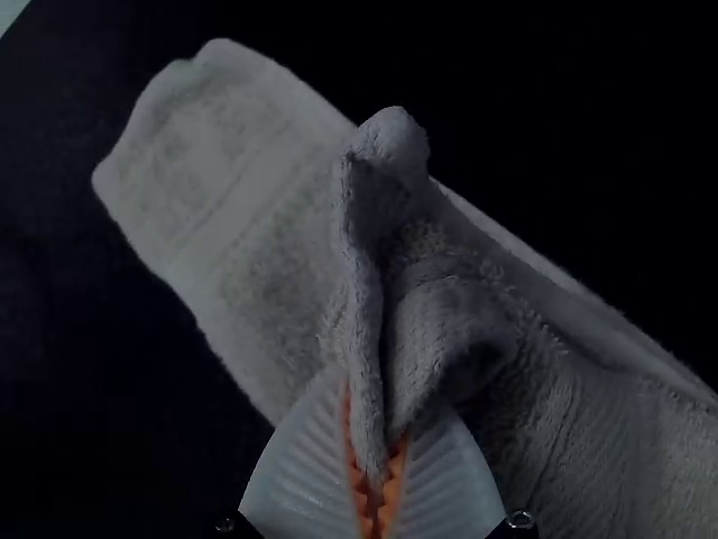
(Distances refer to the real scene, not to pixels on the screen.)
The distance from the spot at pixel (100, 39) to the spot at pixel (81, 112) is 6.1 cm.
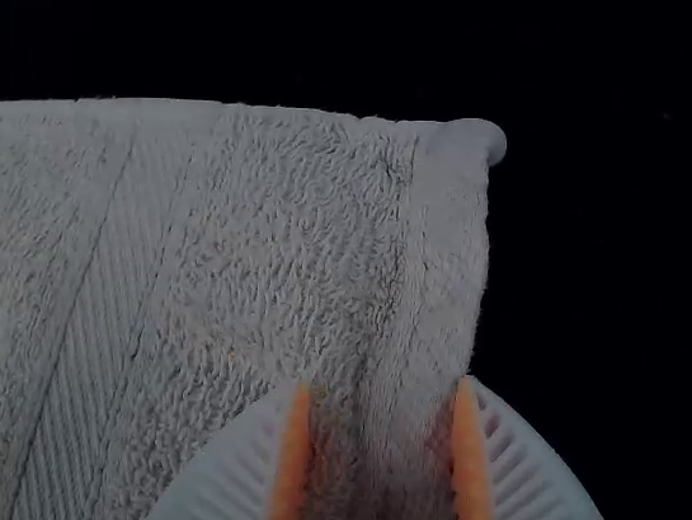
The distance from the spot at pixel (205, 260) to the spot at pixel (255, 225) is 1.2 cm.
